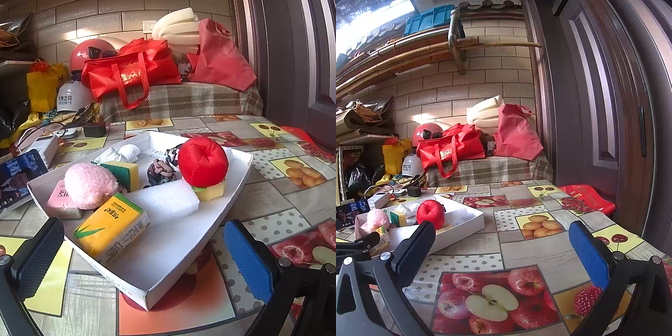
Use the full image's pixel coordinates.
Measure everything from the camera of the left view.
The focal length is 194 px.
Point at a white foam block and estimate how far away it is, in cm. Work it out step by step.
Pixel: (165, 201)
Endpoints: (158, 185), (169, 220)
Apparent size = √((169 − 158)² + (220 − 185)²) = 37 px
Physical size ≈ 4.8 cm
Distance from the camera = focal length × physical size / apparent size = 194 × 4.8 / 37 = 25.2 cm
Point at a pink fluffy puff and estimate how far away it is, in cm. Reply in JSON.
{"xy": [90, 185], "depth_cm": 21.9}
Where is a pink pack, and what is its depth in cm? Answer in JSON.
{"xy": [60, 198], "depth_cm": 24.5}
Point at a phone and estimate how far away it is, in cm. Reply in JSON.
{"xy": [5, 182], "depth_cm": 27.0}
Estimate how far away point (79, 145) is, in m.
0.531
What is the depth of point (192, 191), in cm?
24.0
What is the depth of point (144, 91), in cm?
69.6
